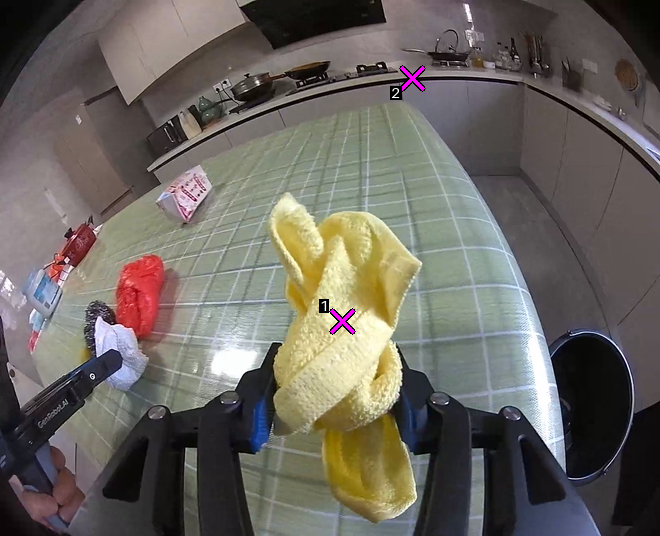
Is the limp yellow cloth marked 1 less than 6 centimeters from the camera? No
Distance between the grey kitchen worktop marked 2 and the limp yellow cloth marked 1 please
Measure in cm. 160.1
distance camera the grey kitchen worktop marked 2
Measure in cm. 104.5
